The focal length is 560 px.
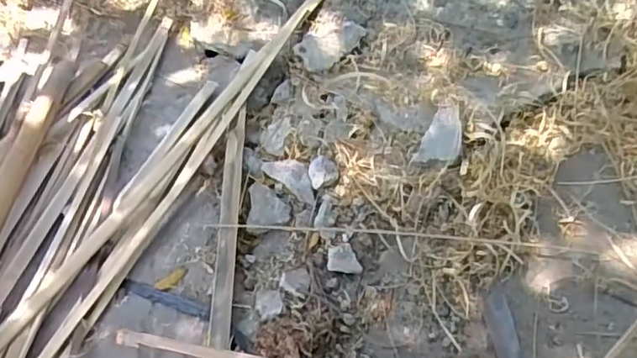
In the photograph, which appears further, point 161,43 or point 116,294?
point 161,43

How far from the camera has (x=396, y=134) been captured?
1.065 meters

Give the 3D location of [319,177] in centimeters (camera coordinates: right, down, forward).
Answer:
(0.2, -0.2, 102.1)

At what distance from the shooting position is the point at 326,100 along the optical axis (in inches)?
44.27

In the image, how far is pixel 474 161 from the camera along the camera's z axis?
1008 millimetres

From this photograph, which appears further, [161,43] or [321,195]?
[161,43]

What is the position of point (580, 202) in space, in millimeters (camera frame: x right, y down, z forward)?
(472, 42, 1011)

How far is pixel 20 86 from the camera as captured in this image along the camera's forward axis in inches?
51.28

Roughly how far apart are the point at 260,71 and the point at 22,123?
0.483m

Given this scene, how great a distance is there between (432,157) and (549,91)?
0.287 metres

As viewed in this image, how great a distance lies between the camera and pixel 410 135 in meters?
1.050

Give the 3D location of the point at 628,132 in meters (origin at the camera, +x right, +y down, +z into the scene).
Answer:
(0.585, -0.088, 1.059)

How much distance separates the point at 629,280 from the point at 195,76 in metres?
0.971

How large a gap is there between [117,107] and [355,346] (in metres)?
0.743

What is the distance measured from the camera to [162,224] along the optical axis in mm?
1028

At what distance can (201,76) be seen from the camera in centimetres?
129.7

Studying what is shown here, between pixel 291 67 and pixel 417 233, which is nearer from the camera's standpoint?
pixel 417 233

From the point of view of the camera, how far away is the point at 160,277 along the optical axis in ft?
3.188

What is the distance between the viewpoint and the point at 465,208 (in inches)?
38.58

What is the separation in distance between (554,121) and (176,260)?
0.755m

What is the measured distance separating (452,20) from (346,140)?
1.182ft

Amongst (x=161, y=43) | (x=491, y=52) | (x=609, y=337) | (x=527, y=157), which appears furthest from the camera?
(x=161, y=43)

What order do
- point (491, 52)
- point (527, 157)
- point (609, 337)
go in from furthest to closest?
1. point (491, 52)
2. point (527, 157)
3. point (609, 337)
